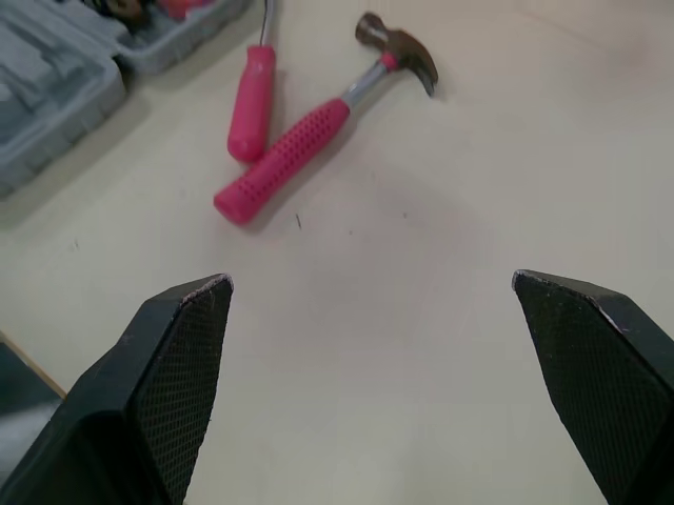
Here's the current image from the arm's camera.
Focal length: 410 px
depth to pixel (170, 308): 7.1 cm
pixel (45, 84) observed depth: 25.2 cm
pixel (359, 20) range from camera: 28.1 cm
